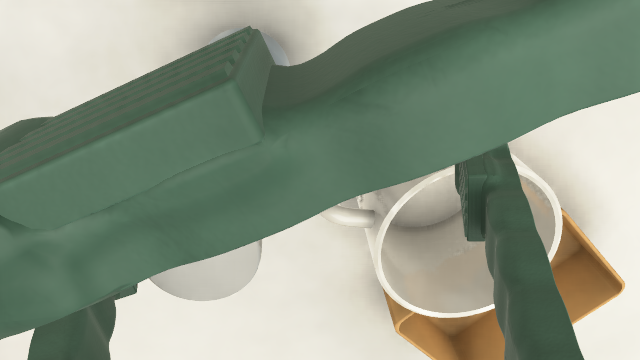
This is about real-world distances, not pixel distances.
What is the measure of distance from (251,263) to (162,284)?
0.026m

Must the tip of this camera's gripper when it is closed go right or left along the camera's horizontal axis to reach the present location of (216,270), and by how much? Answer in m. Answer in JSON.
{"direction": "left", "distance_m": 0.019}

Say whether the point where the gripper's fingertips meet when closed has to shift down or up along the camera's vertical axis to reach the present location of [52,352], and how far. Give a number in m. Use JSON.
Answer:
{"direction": "down", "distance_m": 0.038}

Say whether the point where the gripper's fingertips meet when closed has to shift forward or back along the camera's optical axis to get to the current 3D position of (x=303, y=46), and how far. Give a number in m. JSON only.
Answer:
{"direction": "forward", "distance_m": 0.119}

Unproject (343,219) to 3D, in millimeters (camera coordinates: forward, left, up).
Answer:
(257, -13, -23)

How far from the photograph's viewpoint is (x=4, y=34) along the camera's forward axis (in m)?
0.278

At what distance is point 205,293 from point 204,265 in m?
0.010

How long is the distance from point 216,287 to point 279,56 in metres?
0.165

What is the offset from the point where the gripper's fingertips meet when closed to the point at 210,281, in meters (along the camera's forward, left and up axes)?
(-0.047, 0.021, -0.029)

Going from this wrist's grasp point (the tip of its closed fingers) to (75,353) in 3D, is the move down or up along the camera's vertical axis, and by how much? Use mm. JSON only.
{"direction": "down", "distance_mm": 39}

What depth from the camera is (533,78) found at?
3.7 centimetres

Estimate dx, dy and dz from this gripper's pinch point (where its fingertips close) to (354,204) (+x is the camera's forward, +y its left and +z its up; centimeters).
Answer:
(18.0, -3.8, -1.9)

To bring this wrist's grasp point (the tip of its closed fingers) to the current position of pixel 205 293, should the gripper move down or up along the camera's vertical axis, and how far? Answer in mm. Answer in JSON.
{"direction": "down", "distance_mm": 33}

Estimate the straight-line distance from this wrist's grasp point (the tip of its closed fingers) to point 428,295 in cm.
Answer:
16.1

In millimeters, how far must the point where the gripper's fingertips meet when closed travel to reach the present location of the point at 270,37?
142

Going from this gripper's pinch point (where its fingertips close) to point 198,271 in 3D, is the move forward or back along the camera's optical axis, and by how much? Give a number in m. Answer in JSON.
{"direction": "back", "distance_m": 0.049}

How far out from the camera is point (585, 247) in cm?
36.6

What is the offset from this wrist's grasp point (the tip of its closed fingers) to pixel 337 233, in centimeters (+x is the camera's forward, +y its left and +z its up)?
(19.2, -2.5, -4.4)

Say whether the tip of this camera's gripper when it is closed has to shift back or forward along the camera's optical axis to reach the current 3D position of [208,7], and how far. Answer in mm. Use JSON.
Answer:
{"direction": "forward", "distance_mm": 104}

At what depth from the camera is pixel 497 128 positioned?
0.038m
